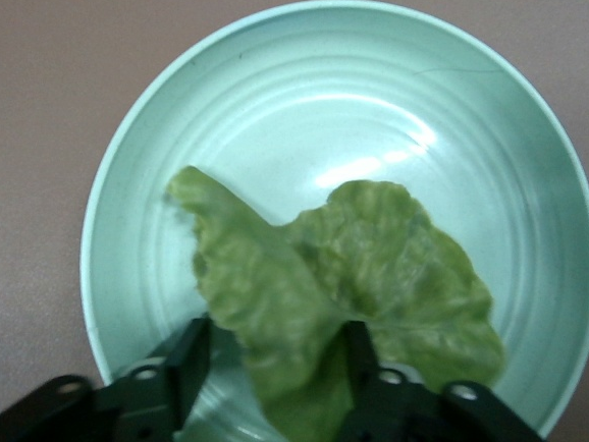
Would you say the leaf at pixel [330, 269] is left or right of the gripper? right
Shift the hand to face the plate at pixel [278, 85]: how much over and up or down, in cm? A rough figure will do. Positive means left and down. [+0, -11]
How far does the hand have to reach forward to get level with the plate at pixel [278, 85], in cm? A rough figure will do. 1
